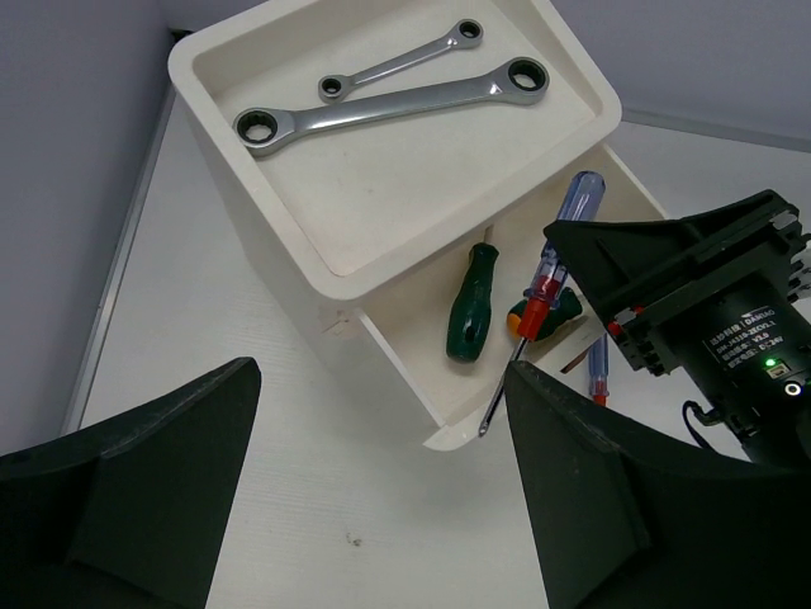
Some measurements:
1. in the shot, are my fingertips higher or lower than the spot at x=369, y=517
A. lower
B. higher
B. higher
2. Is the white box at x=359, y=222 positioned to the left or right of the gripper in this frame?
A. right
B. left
B. left
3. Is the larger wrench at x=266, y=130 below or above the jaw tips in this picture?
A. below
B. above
B. above
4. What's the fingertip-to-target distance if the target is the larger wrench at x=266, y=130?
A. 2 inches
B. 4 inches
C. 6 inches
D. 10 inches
D. 10 inches
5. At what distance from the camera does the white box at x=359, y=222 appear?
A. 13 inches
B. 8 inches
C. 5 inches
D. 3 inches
A. 13 inches
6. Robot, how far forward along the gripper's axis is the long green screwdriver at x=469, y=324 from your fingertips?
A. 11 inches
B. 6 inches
B. 6 inches
